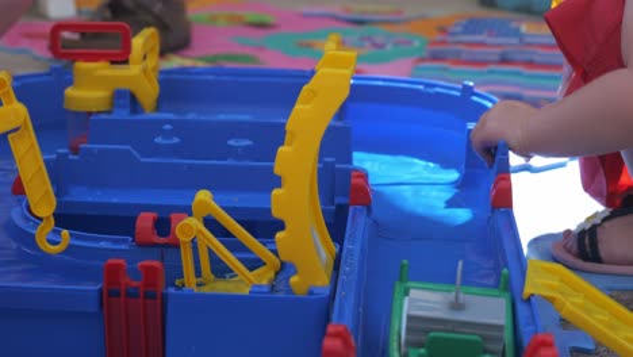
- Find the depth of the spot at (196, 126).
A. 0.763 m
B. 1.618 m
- B. 1.618 m
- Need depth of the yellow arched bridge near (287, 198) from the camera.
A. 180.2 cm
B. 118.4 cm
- B. 118.4 cm
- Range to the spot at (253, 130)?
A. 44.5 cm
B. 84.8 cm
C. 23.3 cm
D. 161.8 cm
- D. 161.8 cm
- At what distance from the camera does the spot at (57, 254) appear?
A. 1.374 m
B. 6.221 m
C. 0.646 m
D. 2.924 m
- A. 1.374 m
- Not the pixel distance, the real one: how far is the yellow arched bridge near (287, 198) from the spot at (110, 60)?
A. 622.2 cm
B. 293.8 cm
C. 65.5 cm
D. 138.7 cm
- C. 65.5 cm
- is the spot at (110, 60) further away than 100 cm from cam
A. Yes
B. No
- A. Yes
